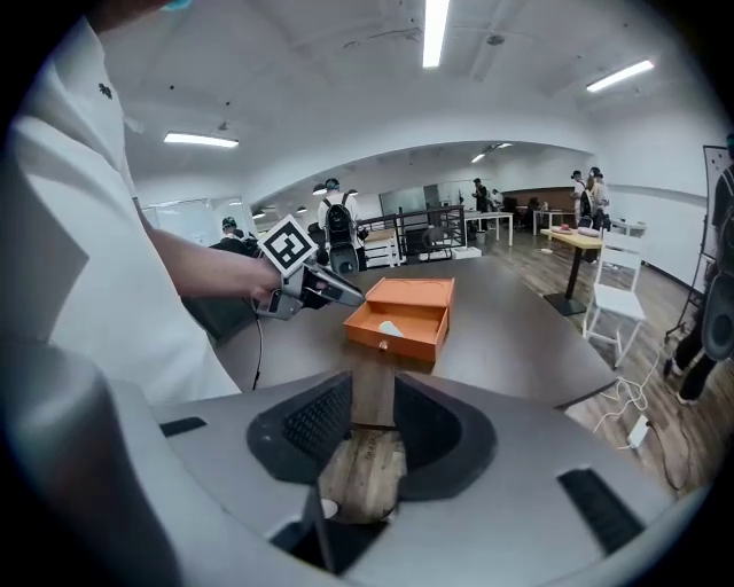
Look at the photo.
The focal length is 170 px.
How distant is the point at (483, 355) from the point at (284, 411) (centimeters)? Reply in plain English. About 39.1 centimeters, straight-line.
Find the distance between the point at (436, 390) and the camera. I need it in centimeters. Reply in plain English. I'd estimate 7.7 centimeters.
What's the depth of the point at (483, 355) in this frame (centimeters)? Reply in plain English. Depth: 31.7 centimeters.
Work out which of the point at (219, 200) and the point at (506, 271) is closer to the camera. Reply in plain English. That's the point at (506, 271).
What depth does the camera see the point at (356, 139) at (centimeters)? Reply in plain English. Depth: 285.4 centimeters.
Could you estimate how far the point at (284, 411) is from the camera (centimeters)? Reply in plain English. Roughly 6.1 centimeters.
